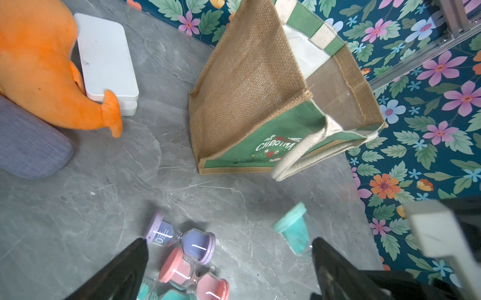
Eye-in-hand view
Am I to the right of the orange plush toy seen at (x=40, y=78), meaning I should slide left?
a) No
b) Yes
b)
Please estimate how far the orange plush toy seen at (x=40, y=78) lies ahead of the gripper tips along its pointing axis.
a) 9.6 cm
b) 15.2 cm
b)
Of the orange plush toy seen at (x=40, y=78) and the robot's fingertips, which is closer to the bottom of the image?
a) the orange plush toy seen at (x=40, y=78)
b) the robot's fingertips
b)
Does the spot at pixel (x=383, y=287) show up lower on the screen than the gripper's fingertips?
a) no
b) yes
b)
